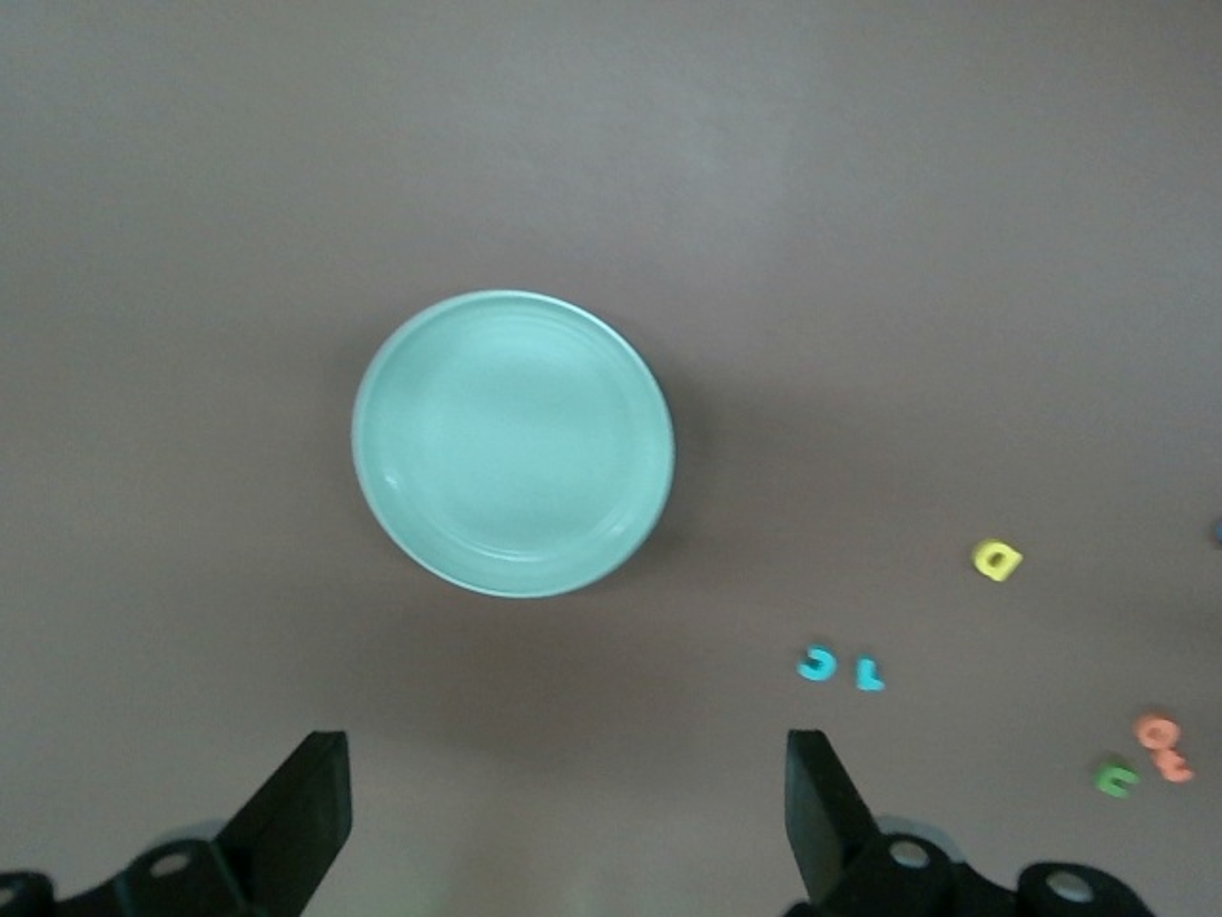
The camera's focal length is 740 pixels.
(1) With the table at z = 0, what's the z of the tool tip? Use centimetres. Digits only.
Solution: 32.7
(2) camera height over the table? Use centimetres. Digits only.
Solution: 46.6
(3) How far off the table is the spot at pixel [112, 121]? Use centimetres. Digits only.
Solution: 0.0
